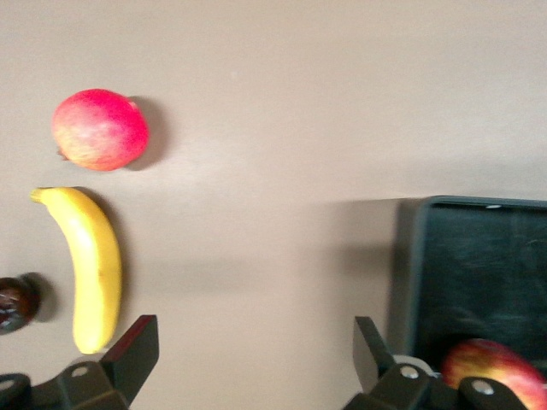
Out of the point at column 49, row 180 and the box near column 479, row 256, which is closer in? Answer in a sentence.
Depth-wise, of the point at column 49, row 180 and the box near column 479, row 256, the nearer is the box near column 479, row 256.
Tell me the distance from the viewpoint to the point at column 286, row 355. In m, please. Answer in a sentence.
The distance between the lens and the point at column 286, row 355 is 0.354 m.
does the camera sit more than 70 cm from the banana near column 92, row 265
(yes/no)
no
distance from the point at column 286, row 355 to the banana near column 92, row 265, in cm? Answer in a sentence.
A string stretched from the point at column 286, row 355 to the banana near column 92, row 265 would measure 22.3 cm.
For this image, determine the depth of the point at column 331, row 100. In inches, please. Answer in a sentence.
Along the camera's viewing axis, the point at column 331, row 100 is 12.6 in out.
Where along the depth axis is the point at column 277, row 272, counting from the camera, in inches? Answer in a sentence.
Seen from the camera, the point at column 277, row 272 lies at a depth of 13.6 in.
